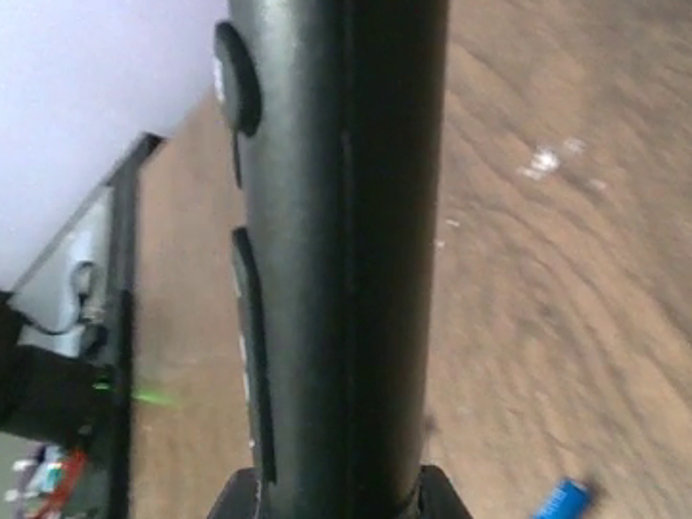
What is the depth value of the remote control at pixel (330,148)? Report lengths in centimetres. 5.0
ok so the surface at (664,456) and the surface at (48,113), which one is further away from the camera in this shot surface at (48,113)
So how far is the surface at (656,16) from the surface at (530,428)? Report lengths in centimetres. 17.7
